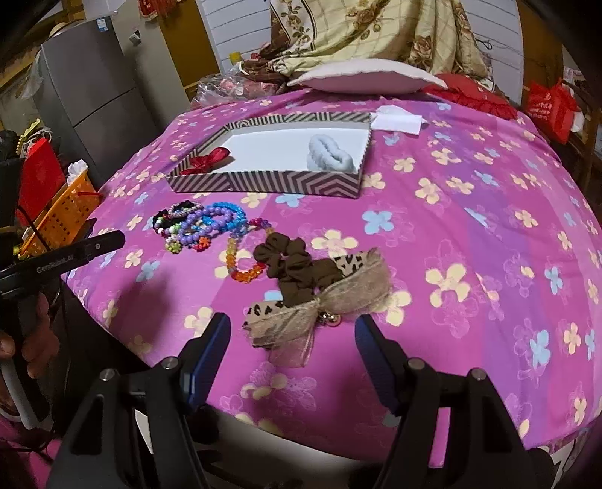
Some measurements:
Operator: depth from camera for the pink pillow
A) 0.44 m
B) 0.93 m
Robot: A
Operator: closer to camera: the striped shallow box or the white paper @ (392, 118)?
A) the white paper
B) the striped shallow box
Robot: B
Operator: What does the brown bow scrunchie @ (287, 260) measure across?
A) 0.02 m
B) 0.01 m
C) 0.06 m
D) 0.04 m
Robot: D
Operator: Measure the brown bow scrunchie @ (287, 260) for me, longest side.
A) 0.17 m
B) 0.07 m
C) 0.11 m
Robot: B
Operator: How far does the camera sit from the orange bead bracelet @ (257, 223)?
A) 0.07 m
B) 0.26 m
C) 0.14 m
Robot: B
